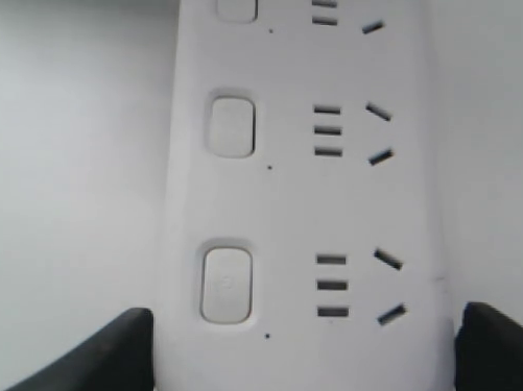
[request] What is the power strip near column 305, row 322's position relative to the fingertips, in the tool frame (mm)? Reply in plain English.
[reply] 1 mm to the left, 10 mm up and 1 mm forward to reach the power strip.
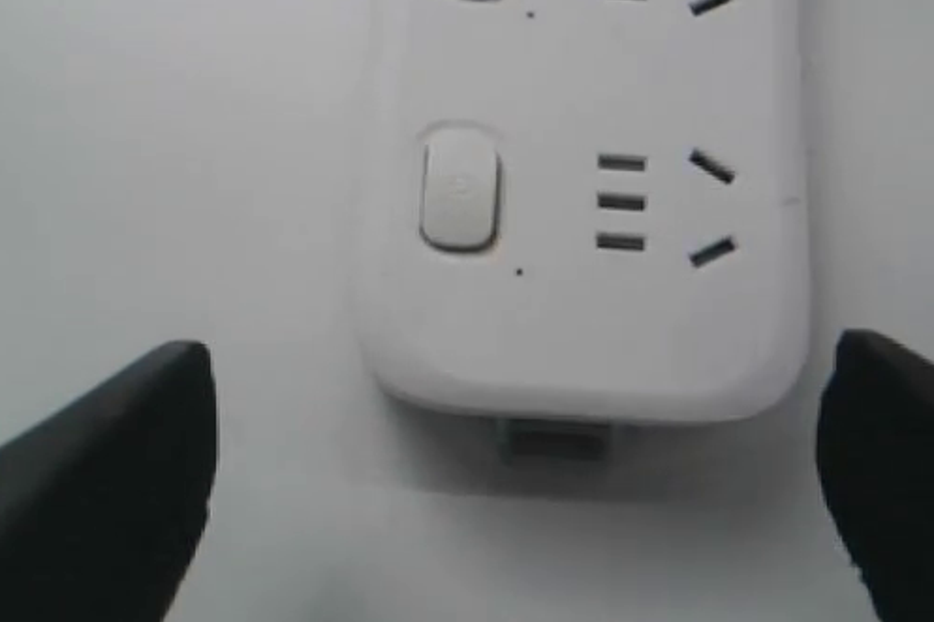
[request] What is the power strip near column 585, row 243's position relative to the fingertips, in the tool frame (mm)? Reply in plain English.
[reply] 9 mm to the right, 16 mm up and 27 mm forward to reach the power strip.
